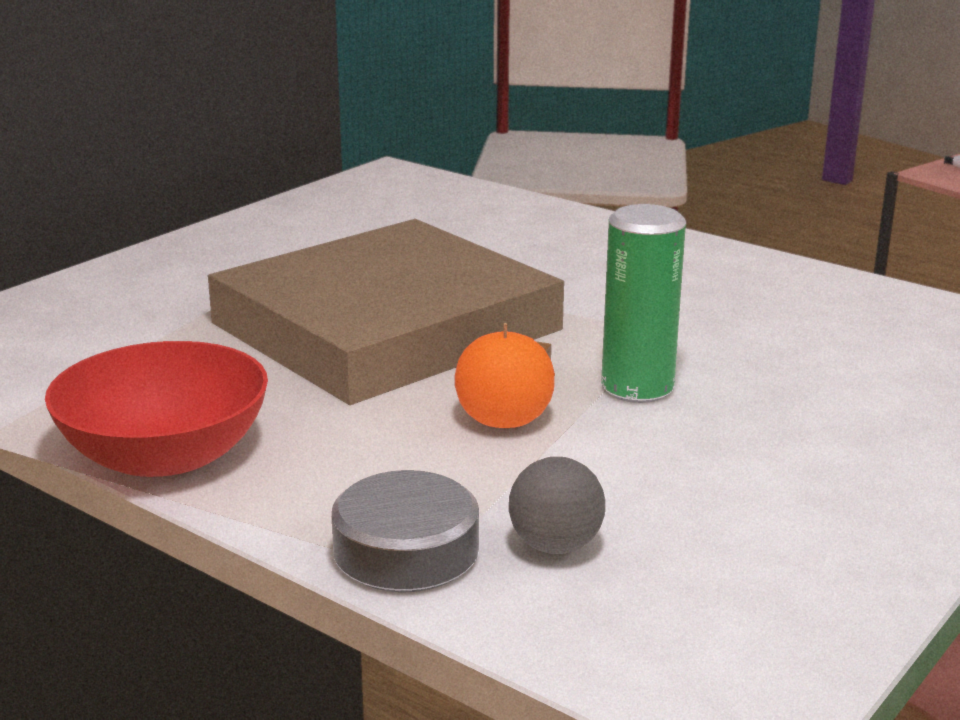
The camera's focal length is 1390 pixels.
**Question:** What's the range from the camera to the ball near x=557, y=505?
**Answer:** 78.6 cm

**Question:** Is pixel x=32, y=507 nearer than 290 cm to the camera or not? (yes/no)
**Answer:** yes

**Question:** In this picture, how far from the camera is the bowl near x=158, y=405?
**Answer:** 96.2 cm

**Question:** Which is more close to camera, the can near x=405, y=530 or pixel x=351, y=396?
**Answer:** the can near x=405, y=530

**Question:** What's the distance to pixel x=587, y=520 from the camera position?
**Answer:** 79.2 cm

**Question:** the depth at pixel x=382, y=55?
**Answer:** 374.2 cm

**Question:** Which is farther from the spot the photo was taken from, pixel x=345, y=361 or pixel x=934, y=612?
**Answer:** pixel x=345, y=361

